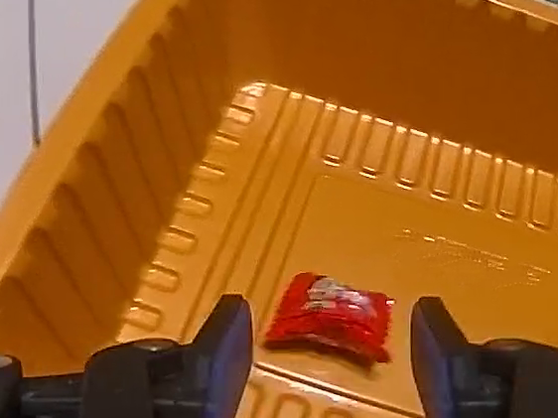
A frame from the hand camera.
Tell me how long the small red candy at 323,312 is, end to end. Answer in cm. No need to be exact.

4 centimetres

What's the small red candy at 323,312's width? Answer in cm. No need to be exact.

2 centimetres

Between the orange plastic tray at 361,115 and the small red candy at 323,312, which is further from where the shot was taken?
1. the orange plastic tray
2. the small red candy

1. the orange plastic tray

